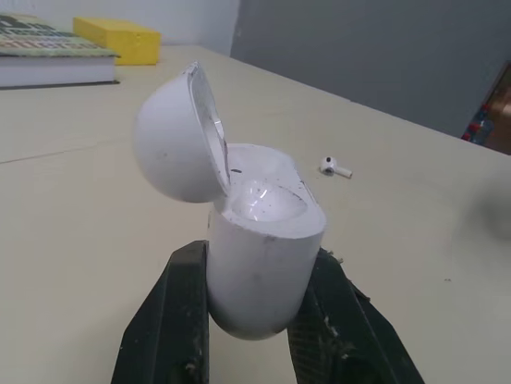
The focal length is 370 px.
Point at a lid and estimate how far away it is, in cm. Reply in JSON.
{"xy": [179, 142], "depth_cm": 5.9}
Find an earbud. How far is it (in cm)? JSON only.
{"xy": [329, 167], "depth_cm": 32.9}
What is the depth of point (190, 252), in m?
0.081
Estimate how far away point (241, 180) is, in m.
0.069
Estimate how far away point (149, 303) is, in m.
0.068
